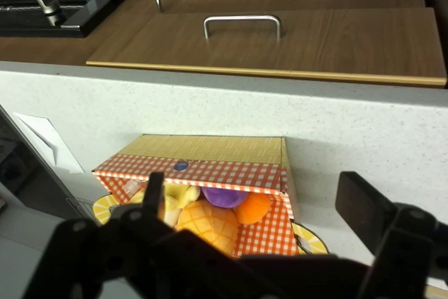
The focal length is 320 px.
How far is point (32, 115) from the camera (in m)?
0.60
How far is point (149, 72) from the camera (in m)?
0.43
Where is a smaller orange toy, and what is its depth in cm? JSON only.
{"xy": [253, 208], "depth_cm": 44.5}
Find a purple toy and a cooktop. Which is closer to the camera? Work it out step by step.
Purple toy: at (224, 197), depth ≈ 41.2 cm
Cooktop: at (3, 146), depth ≈ 77.3 cm
Comparison: 41.2 < 77.3
Closer to the camera: purple toy
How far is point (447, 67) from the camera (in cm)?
33.5
